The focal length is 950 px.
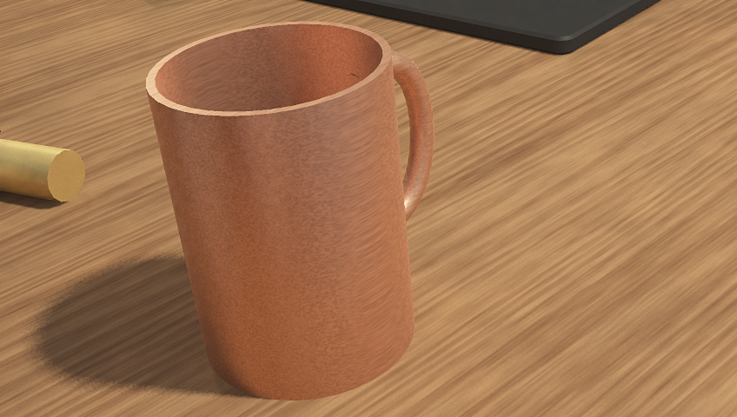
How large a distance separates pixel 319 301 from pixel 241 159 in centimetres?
5.8

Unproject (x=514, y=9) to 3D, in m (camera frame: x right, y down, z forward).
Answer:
(0.099, -0.135, 0.641)

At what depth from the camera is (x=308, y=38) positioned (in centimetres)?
35.2

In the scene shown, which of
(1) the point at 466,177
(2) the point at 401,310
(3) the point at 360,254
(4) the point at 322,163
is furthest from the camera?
(1) the point at 466,177

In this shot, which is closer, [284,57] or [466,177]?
[284,57]

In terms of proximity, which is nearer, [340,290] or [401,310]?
[340,290]

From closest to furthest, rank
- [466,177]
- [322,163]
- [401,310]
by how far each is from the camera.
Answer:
[322,163], [401,310], [466,177]

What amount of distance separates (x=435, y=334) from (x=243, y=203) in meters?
0.105

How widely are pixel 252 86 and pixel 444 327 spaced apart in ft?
0.389

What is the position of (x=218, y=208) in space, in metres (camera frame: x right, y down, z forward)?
(-0.048, 0.000, 0.303)

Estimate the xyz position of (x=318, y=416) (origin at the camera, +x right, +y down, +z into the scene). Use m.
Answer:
(-0.017, 0.072, 0.330)

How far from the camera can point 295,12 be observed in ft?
2.350

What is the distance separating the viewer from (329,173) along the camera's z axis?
0.297m

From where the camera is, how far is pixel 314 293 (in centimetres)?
31.6

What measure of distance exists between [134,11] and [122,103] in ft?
0.624

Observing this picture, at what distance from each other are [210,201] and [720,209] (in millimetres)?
238

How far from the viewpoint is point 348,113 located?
29.3 cm

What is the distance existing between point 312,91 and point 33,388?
0.154 m

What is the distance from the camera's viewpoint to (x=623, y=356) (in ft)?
1.124

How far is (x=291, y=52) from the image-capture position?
1.169 feet

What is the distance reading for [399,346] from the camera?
1.150 ft

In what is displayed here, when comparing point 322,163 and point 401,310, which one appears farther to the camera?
point 401,310

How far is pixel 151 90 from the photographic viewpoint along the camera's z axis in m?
0.307
